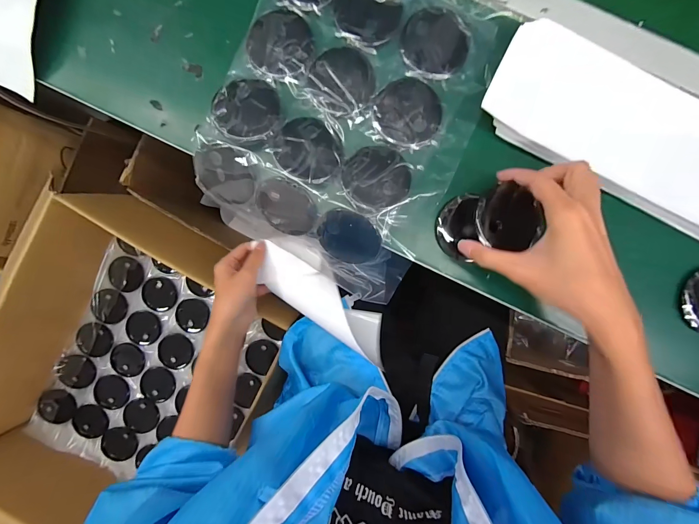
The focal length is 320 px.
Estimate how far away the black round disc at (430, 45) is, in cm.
35.6
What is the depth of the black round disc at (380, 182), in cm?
35.5
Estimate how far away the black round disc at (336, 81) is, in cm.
35.9
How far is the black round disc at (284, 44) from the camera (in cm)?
36.1
